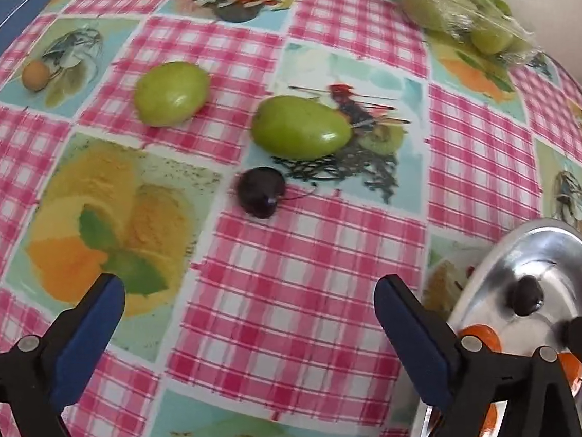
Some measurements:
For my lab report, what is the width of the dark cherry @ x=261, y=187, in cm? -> 2.3 cm
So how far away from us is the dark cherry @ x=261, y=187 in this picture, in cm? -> 16.1 cm
